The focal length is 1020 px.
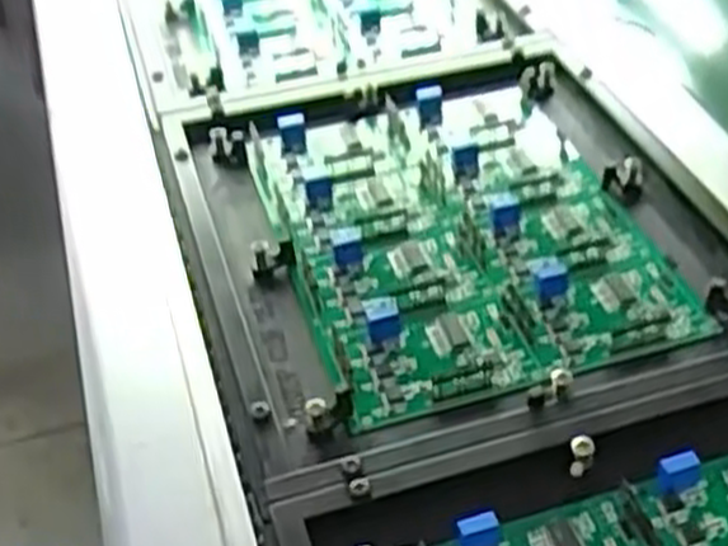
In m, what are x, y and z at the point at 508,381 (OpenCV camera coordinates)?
(0.055, 0.041, 0.386)

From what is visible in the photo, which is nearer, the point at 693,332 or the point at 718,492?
the point at 718,492

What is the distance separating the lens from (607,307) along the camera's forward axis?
1.364 feet

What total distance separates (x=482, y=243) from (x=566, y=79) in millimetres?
134

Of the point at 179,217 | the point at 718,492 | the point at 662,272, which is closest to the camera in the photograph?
the point at 718,492

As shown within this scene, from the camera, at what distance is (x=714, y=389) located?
0.37 meters

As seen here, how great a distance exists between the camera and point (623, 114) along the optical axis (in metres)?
0.52

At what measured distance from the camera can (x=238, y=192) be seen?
0.48 metres

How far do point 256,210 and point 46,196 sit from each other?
1100 millimetres

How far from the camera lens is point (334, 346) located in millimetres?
402

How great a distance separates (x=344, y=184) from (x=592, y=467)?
0.19m

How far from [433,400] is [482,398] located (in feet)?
0.06

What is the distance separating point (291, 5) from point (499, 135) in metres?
0.15

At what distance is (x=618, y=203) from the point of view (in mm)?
461

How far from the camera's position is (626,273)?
16.88 inches

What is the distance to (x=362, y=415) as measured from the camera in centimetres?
37.9

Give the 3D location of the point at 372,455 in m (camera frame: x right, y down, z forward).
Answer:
(0.003, 0.063, 0.355)

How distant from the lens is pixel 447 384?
379 millimetres

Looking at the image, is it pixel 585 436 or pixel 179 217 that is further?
pixel 179 217

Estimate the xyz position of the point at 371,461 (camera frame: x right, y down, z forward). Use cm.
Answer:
(0.3, 6.5, 35.3)

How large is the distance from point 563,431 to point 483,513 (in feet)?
0.15

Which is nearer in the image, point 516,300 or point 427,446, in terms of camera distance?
point 427,446

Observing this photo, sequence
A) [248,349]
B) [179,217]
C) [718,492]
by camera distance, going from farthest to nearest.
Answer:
[179,217], [248,349], [718,492]
